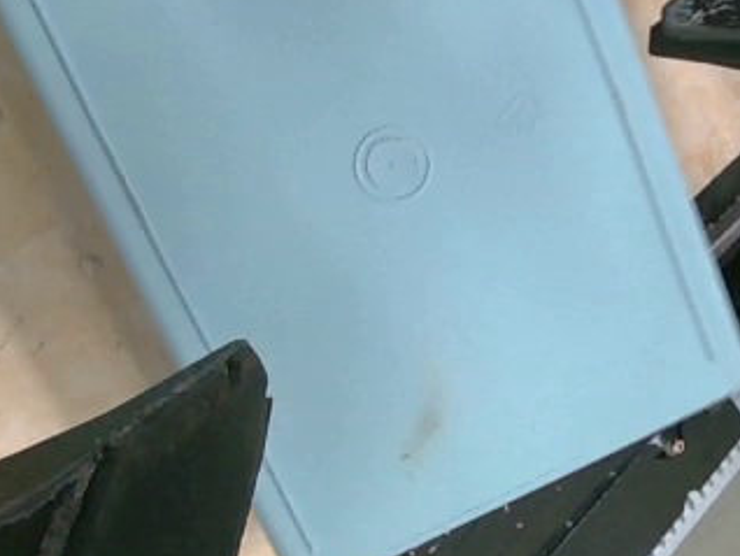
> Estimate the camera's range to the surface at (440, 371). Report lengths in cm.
31 centimetres
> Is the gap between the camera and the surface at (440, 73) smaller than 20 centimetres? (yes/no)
no
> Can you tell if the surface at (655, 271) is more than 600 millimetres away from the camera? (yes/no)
no
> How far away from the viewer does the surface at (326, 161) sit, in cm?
30 centimetres
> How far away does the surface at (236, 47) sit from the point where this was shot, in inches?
12 inches
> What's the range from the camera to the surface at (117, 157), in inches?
12 inches
